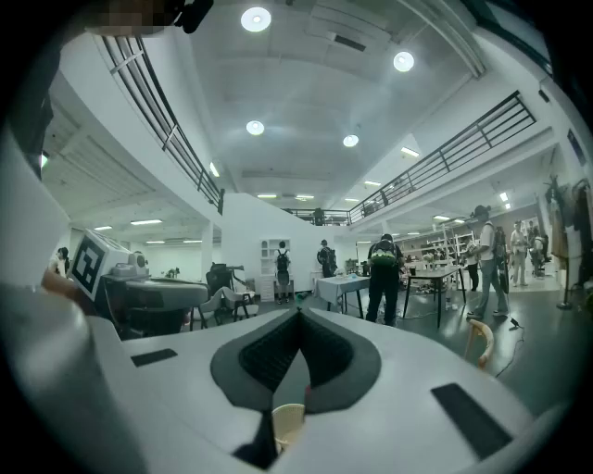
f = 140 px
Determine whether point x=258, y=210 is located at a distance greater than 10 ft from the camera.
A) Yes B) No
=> A)
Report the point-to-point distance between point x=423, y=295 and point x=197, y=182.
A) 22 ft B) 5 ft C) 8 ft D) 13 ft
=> A)
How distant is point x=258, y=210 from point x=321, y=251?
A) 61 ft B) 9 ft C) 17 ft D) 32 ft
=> B)
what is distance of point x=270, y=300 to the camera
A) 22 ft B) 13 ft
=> B)
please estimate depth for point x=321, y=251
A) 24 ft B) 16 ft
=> B)
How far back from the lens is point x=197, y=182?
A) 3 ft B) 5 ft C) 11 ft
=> C)
